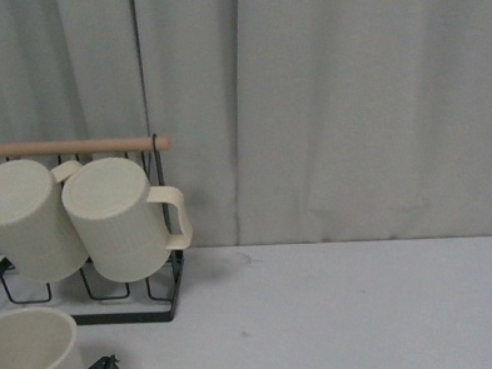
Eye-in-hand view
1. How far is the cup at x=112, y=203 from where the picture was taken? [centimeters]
Roughly 42.0 centimeters.
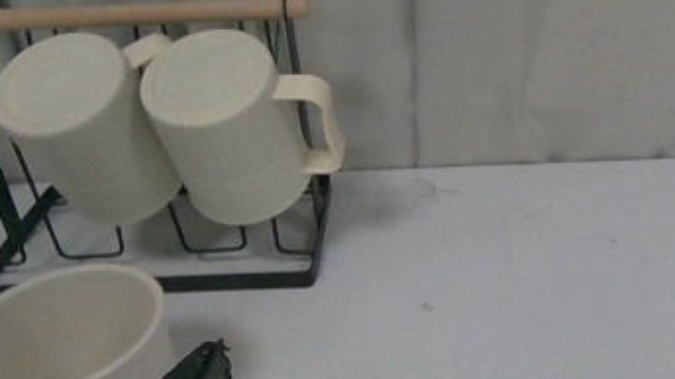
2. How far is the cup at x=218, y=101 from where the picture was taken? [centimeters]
Roughly 42.0 centimeters.
